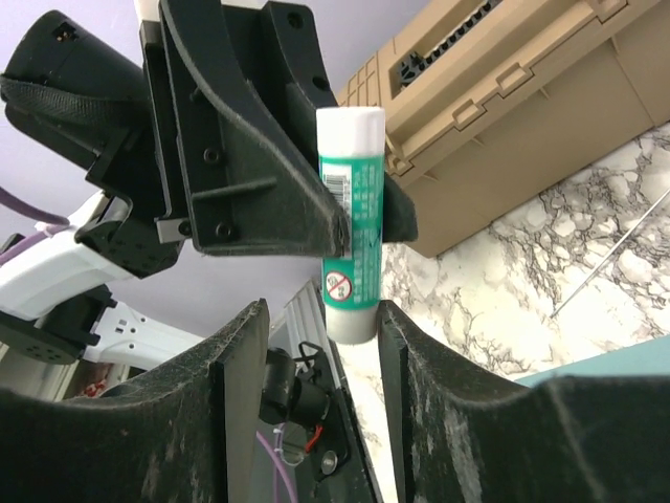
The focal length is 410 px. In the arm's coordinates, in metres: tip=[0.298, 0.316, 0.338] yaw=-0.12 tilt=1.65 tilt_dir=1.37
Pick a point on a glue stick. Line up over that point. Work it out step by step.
Glue stick: at (350, 131)
Where the gripper would land: (641, 501)
Gap right in the image ≈ 0.052 m, after correcting for the viewing angle (in raw pixels, the point is left of the landing spot)
Gap up in the image ≈ 0.008 m
Image right, in the arm's axes = (cos(yaw), sin(yaw)) = (cos(-0.12), sin(-0.12)) = (0.993, -0.120)
Image up, in the arm's axes = (-sin(yaw), cos(yaw)) = (0.120, 0.993)
Move = gap right * image right + gap up * image up = 0.052 * (0.993, -0.120) + 0.008 * (0.120, 0.993) = (0.053, 0.002) m
Target = tip + move = (0.298, 0.316) + (0.053, 0.002) = (0.351, 0.318) m
Length of the move = sqrt(0.053^2 + 0.002^2) = 0.053 m
Lined up before the move (within 0.02 m)? 0.053 >= 0.02, so no
